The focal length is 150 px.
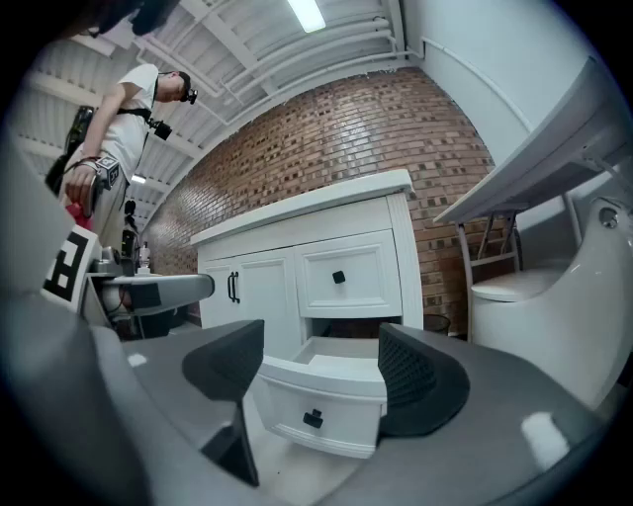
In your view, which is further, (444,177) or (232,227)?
(444,177)

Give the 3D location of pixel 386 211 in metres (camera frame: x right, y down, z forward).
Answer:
(0.177, -0.102, 0.363)

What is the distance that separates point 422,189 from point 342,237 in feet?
2.243

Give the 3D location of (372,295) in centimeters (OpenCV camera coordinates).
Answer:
(13.8, 11.3, 36.1)

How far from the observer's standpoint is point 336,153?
0.943m

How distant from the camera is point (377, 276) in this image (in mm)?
360

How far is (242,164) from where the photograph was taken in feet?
4.520

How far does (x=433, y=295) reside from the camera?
657 mm

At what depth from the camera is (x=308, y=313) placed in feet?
1.379

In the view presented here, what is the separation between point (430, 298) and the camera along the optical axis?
26.06 inches

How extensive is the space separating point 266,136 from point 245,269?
57.62 inches

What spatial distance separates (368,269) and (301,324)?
0.263m

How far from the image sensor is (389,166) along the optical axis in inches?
31.31

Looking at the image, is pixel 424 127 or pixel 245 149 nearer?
pixel 424 127

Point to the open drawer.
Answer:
(326, 390)

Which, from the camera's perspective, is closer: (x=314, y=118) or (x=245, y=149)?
(x=314, y=118)

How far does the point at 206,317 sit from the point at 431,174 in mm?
1493

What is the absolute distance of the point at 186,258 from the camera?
5.980 feet
